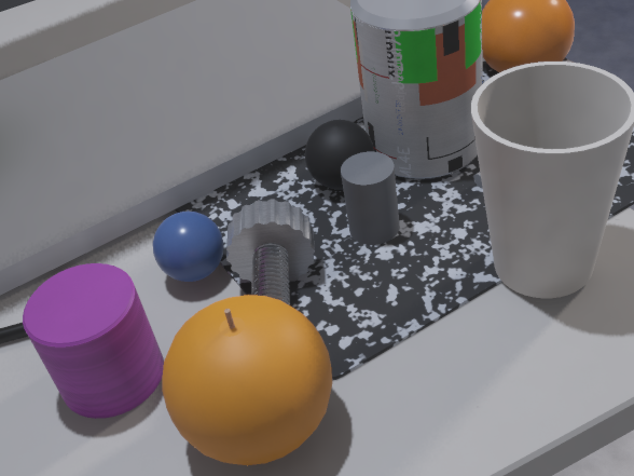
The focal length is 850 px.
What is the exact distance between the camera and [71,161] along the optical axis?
22.45 inches

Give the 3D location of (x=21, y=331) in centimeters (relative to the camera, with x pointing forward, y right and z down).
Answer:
(47.5, -16.5, 5.2)

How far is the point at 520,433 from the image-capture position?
391 mm

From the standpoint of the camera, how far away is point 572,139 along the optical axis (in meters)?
0.44

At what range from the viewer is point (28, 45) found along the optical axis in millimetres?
744

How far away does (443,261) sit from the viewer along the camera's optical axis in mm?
476

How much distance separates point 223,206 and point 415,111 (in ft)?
0.44

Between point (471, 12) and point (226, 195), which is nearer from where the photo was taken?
point (471, 12)

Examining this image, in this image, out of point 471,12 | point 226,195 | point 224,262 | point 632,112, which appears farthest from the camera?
point 226,195

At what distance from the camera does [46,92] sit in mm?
643

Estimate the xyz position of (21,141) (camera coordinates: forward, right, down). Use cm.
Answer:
(59.7, -20.6, -6.7)

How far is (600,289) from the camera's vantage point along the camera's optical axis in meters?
0.45

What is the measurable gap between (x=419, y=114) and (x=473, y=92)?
36 mm

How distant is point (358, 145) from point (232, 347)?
189 millimetres

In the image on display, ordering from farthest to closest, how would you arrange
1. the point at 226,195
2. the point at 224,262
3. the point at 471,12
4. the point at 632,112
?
1. the point at 226,195
2. the point at 224,262
3. the point at 471,12
4. the point at 632,112

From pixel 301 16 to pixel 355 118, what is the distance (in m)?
0.13

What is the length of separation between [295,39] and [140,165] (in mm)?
172

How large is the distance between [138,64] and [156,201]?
6.65 inches

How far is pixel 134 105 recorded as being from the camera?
61.2 centimetres

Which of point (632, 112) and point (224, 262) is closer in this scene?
point (632, 112)

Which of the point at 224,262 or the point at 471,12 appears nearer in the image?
the point at 471,12

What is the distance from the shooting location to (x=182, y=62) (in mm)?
648

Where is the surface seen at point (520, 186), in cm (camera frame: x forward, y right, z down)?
(39.1, 9.3, -2.4)
